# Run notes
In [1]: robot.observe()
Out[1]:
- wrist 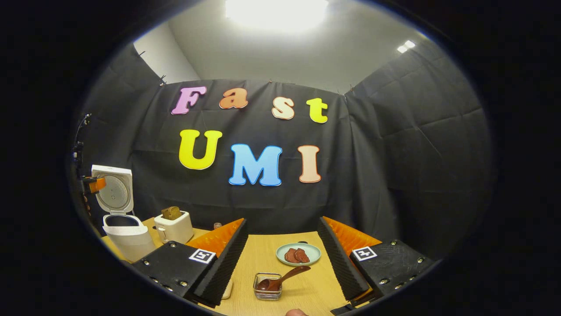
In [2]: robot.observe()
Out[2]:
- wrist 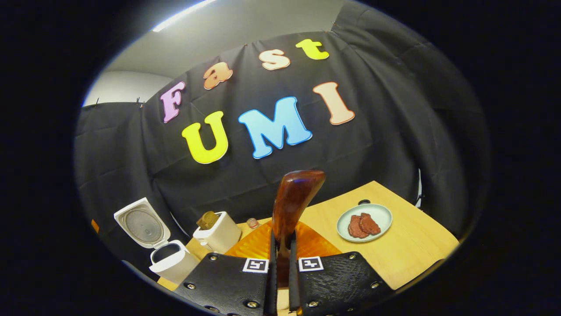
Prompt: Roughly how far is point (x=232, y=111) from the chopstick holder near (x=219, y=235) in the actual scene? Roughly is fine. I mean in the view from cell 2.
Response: Around 71 centimeters

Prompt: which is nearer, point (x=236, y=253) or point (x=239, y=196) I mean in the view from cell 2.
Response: Point (x=236, y=253)

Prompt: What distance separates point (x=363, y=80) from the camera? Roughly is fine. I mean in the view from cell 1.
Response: Around 88 centimeters

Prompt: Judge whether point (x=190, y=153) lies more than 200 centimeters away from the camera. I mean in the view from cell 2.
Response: No

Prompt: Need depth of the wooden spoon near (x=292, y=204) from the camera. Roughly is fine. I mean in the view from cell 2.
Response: Around 8 centimeters

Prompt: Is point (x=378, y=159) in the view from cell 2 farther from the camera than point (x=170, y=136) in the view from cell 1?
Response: No

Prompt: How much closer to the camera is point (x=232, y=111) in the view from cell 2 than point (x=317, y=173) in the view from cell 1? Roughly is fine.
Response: 21 centimeters

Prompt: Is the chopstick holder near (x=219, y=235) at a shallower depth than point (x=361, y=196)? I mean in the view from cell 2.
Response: Yes

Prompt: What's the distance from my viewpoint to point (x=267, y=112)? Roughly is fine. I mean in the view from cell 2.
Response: Around 70 centimeters

